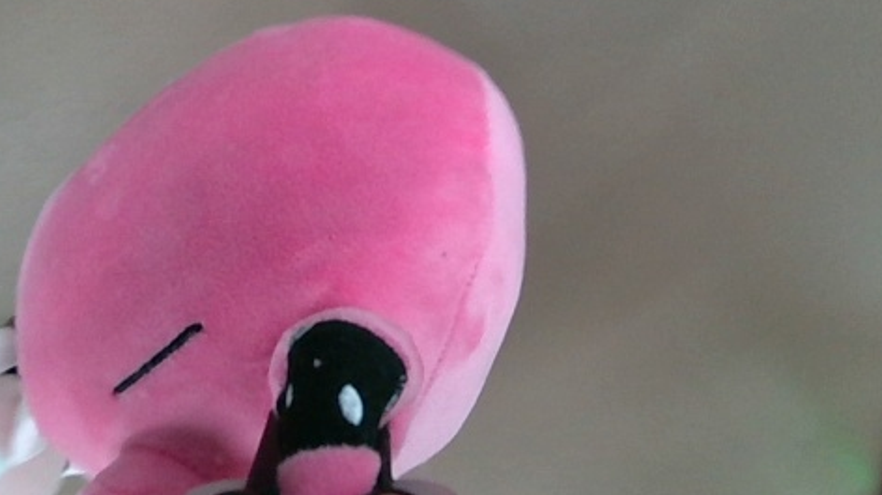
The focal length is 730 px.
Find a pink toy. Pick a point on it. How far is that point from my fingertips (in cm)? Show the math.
Where the fingertips would meet: at (328, 447), depth ≈ 16.4 cm
Pink toy: at (316, 191), depth ≈ 18.6 cm
Forward = object depth - fingertip depth = 18.6 - 16.4 = 2.2 cm
Right of the fingertips ≈ -0.4 cm
Down from the fingertips ≈ -5.8 cm
Distance = √(forward² + right² + down²) = √(2.2² + (-0.4)² + (-5.8)²) = 6.2 cm
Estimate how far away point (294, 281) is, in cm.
18.0
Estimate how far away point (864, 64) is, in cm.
44.8
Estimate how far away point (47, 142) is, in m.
0.46
